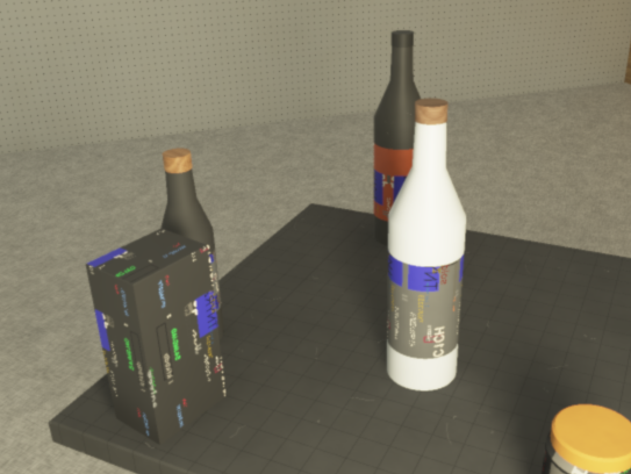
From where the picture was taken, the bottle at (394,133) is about 99.3 cm away.
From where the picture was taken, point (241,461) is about 68.8 cm away.
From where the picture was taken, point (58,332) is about 212.4 cm away.
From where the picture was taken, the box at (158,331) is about 66.9 cm away.
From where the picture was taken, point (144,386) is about 68.5 cm away.
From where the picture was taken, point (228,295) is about 96.1 cm away.
